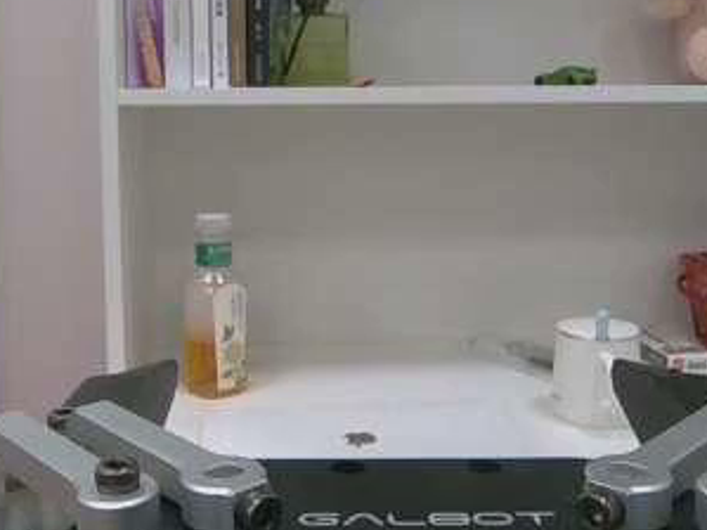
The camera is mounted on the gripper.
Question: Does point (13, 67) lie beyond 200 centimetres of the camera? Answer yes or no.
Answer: No

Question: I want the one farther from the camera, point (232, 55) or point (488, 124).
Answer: Point (488, 124)

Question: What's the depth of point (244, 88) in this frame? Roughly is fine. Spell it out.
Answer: One hundred centimetres

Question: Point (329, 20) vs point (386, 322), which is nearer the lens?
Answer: Point (329, 20)

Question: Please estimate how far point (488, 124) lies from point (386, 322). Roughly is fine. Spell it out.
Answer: Thirty-one centimetres

